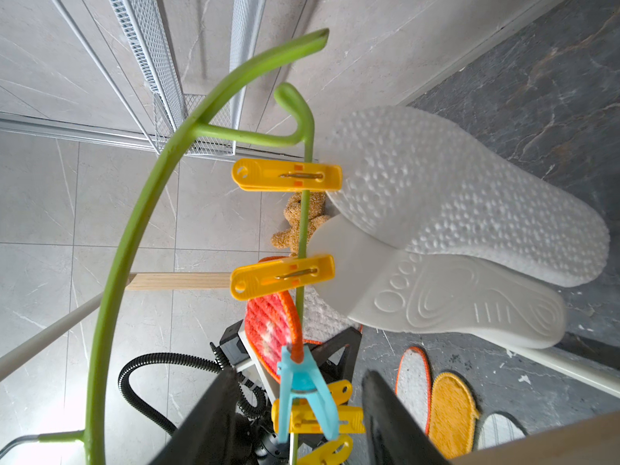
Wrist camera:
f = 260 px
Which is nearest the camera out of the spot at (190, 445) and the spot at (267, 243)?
spot at (190, 445)

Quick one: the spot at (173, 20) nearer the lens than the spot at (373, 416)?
no

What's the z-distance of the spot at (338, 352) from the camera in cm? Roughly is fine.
29

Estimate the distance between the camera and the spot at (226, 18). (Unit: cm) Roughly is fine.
33

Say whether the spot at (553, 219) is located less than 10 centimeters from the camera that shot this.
no

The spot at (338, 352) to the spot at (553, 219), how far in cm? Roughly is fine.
21

